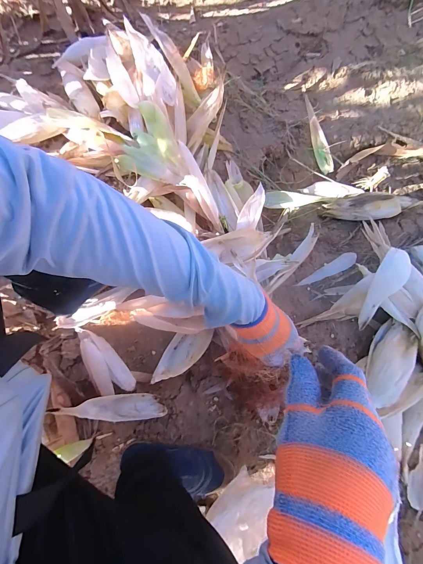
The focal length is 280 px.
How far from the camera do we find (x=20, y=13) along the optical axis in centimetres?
83.4

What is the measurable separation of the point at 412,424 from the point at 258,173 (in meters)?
0.699

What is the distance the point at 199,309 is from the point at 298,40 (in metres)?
0.919

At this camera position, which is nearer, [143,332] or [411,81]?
[143,332]

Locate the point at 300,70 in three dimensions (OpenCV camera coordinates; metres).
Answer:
(0.281, -0.672, 0.880)

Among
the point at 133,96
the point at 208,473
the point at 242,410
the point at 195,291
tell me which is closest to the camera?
the point at 195,291

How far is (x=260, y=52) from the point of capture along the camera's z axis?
889 millimetres

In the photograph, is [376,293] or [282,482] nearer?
[282,482]

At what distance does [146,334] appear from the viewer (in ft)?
2.192

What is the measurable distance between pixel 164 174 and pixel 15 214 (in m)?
0.512

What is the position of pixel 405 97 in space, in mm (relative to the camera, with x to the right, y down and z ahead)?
(586, -556, 835)

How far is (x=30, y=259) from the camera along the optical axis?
22.9 centimetres

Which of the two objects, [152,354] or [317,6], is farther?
[317,6]

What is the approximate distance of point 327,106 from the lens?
2.738 ft

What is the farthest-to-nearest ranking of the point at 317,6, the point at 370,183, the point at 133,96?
the point at 317,6, the point at 370,183, the point at 133,96

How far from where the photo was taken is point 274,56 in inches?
34.97

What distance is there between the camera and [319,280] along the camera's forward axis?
696 millimetres

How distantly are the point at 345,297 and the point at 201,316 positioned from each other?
338 mm

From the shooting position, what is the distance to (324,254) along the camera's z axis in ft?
2.331

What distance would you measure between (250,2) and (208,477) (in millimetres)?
1401

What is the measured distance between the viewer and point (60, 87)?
793 millimetres

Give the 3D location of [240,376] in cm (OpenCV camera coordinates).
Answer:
(6.3, 20.6, 60.2)

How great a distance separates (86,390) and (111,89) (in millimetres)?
731
